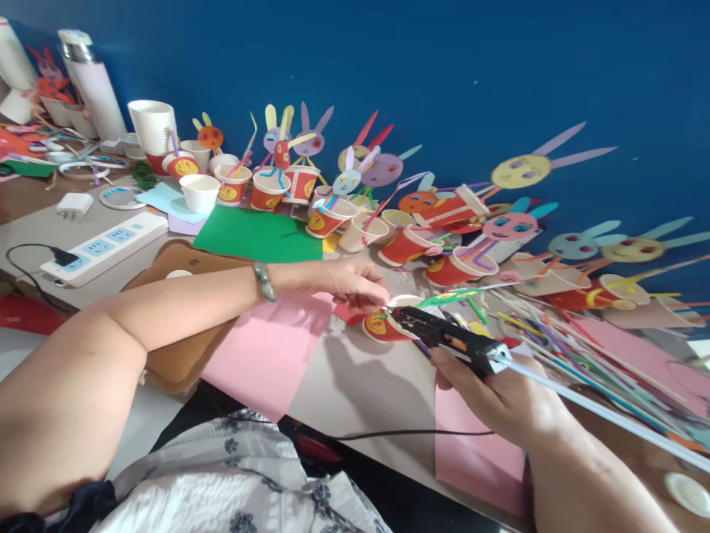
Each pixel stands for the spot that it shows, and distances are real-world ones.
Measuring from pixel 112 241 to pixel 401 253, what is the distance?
0.482m

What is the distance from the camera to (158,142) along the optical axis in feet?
1.104

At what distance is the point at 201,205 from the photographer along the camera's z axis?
379 mm

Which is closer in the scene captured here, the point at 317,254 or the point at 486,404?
the point at 486,404

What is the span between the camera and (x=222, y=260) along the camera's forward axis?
0.912ft

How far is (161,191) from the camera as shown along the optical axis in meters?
0.378

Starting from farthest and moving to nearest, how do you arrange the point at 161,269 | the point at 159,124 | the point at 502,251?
the point at 502,251, the point at 159,124, the point at 161,269

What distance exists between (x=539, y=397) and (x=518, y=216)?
13.71 inches

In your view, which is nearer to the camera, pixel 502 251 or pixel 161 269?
pixel 161 269

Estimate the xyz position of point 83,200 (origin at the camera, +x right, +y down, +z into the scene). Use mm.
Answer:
(-454, -157, 267)

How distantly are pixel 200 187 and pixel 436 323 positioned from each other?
427 mm

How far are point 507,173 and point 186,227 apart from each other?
1.665 feet

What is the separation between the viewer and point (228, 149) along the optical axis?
456mm

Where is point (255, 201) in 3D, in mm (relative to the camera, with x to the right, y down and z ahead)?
(-191, -176, 439)

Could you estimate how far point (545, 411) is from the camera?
9.41 inches

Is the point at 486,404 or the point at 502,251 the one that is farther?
the point at 502,251

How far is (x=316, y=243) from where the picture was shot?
46.8 cm

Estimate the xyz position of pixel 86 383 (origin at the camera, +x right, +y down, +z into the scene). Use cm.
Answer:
(-18.6, 11.6, 11.2)

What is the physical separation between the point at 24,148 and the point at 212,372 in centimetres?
71.5

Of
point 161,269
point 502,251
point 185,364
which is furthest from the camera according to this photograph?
point 502,251

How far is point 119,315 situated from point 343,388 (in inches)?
11.47

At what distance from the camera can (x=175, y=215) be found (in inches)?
14.05

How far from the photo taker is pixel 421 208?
1.575 feet
